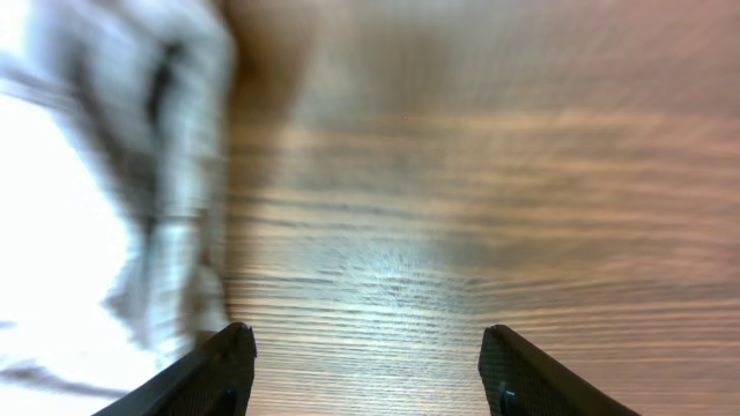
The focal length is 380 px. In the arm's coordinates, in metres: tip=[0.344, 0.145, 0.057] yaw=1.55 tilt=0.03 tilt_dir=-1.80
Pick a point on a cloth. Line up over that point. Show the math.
Cloth: at (111, 151)
Going straight down, the gripper lands at: (373, 219)
Gap right in the image: about -0.107 m
Gap up in the image: about 0.028 m
Image right, in the arm's axes = (cos(yaw), sin(yaw)) = (cos(1.55), sin(1.55)) = (0.021, 1.000)
Image up, in the arm's axes = (-sin(yaw), cos(yaw)) = (-1.000, 0.021)
Move = gap right * image right + gap up * image up = -0.107 * (0.021, 1.000) + 0.028 * (-1.000, 0.021) = (-0.030, -0.106) m
Target = tip + move = (0.344, 0.145) + (-0.030, -0.106) = (0.314, 0.039) m
Distance to move = sqrt((-0.030)^2 + (-0.106)^2) = 0.110 m
Lined up before the move (within 0.02 m)? 0.110 >= 0.02, so no
